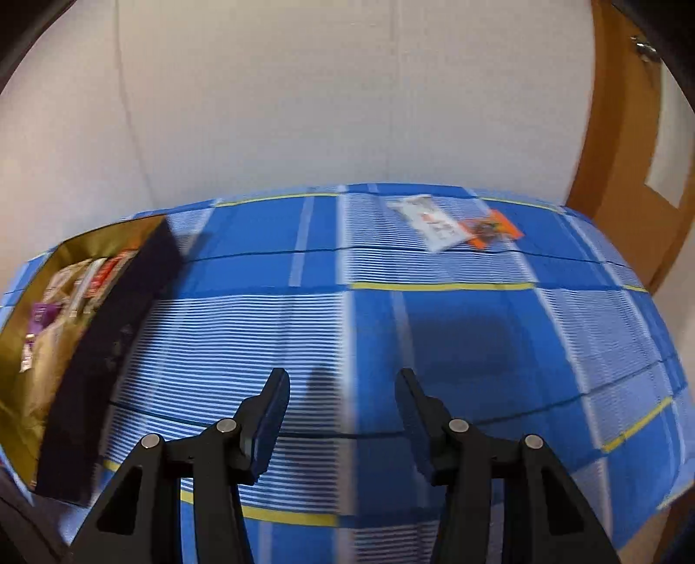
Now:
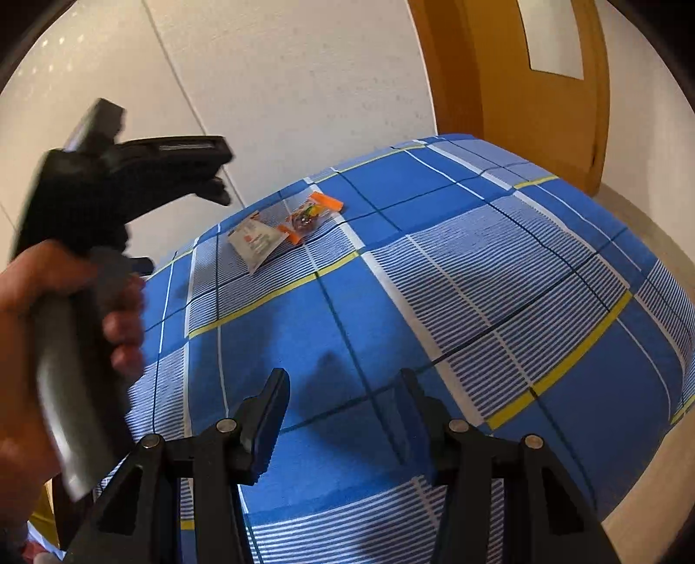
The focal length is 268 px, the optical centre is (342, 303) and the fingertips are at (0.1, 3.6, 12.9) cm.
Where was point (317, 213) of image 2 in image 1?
[500, 231]
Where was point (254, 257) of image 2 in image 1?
[435, 239]
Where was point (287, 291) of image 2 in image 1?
[474, 289]
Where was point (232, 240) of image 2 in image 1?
[402, 209]
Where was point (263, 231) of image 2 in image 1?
[443, 218]
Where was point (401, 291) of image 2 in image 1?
[565, 333]
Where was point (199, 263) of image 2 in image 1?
[354, 213]
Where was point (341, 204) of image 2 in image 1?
[518, 234]
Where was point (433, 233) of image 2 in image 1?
[579, 296]
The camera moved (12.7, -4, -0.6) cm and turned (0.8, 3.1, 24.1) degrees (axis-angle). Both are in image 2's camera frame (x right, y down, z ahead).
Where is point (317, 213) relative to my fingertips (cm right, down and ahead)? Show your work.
Same point in image 1: (500, 231)
Lens distortion: too large to triangulate
Depth by eye ≈ 23.8 cm
Right of the camera ≈ -2.3 cm
Down from the camera ≈ -8.4 cm
Offset = (right, down, depth) - fingertips = (-2.3, -8.4, 23.8) - (0.1, 3.6, 12.9) = (-2.4, -12.0, 10.9) cm
Would the fingertips close on that exact spot? no
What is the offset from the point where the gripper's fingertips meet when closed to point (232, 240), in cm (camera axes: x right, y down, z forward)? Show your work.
Same point in image 1: (402, 209)
Lens distortion: too large to triangulate
Depth by eye ≈ 26.9 cm
Right of the camera ≈ -12.0 cm
Down from the camera ≈ -6.9 cm
Offset = (right, down, depth) - fingertips = (-12.0, -6.9, 26.9) - (0.1, 3.6, 12.9) = (-12.1, -10.5, 14.0) cm
Would the fingertips close on that exact spot? no
